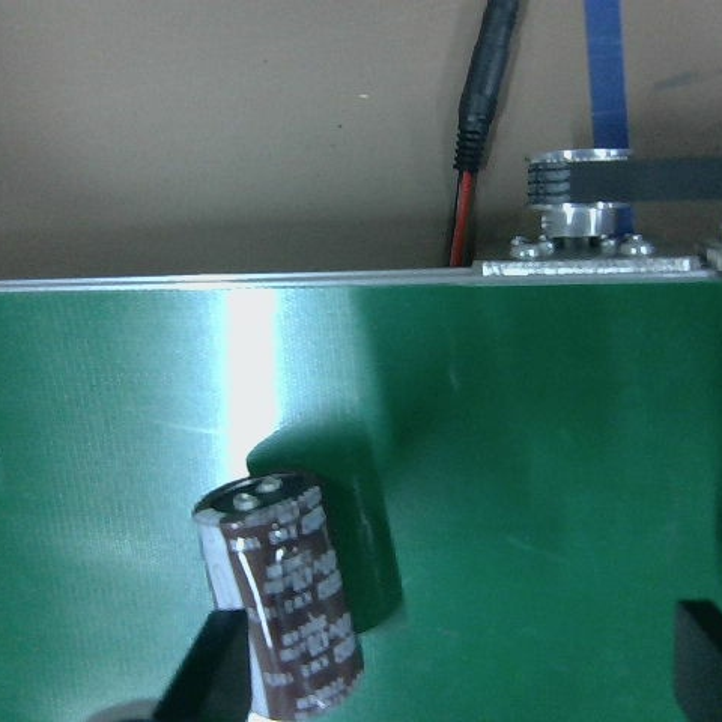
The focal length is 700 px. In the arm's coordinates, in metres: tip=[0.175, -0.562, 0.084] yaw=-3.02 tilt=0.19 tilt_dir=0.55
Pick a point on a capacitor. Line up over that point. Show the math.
Capacitor: pixel (266, 545)
Going straight down, the gripper lands at: (464, 584)
Error right in the picture ≈ -0.042 m
Error up in the picture ≈ 0.018 m
Picture right, in the arm's axes = (cos(yaw), sin(yaw)) = (cos(-3.02), sin(-3.02)) = (-0.993, -0.121)
Picture up, in the arm's axes = (-sin(yaw), cos(yaw)) = (0.121, -0.993)
Move = error right × picture right + error up × picture up = -0.042 × (-0.993, -0.121) + 0.018 × (0.121, -0.993) = (0.044, -0.013) m
New position = tip + move = (0.175, -0.562) + (0.044, -0.013) = (0.219, -0.575) m
Distance to move = √(0.044² + (-0.013)²) = 0.046 m
Lined up before moving (within 0.02 m)? 0.046 ≥ 0.02, so no
